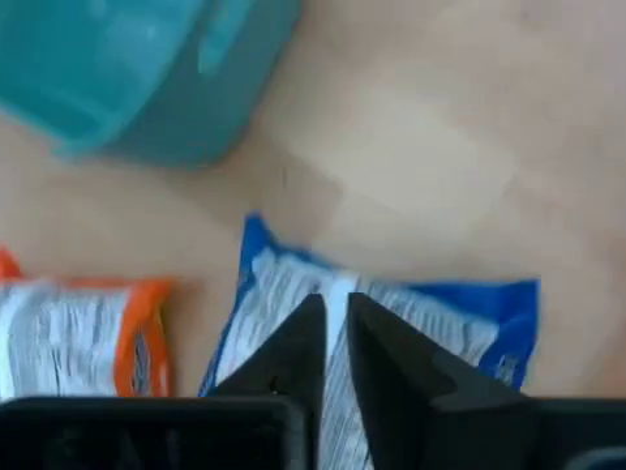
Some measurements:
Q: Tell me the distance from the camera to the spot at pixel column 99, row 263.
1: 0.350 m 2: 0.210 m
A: 2
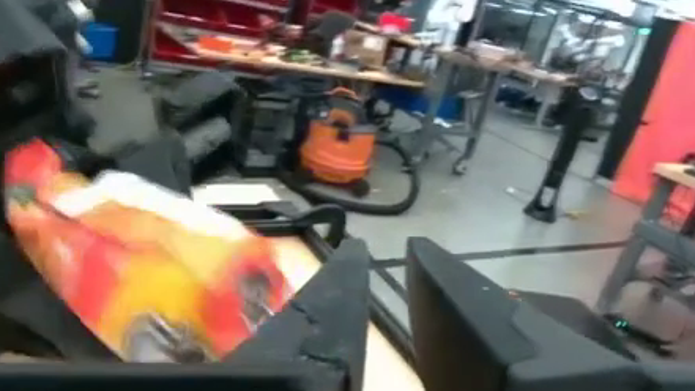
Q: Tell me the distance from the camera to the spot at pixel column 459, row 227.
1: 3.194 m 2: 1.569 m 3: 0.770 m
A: 1
